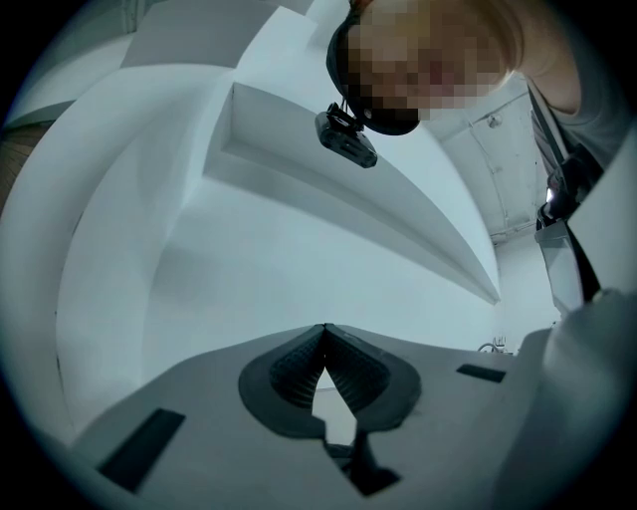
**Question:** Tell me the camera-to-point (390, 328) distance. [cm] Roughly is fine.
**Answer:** 44 cm

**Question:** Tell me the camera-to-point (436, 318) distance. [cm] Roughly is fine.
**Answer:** 59 cm

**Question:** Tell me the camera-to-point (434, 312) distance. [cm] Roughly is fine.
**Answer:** 59 cm

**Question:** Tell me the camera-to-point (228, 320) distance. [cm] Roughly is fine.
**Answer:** 25 cm

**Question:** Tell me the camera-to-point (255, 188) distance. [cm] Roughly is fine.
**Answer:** 33 cm

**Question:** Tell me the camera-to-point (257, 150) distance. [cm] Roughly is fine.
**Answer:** 35 cm

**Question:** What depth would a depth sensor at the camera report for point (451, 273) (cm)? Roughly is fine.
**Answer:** 77 cm

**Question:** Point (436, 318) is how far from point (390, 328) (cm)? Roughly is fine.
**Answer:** 37 cm

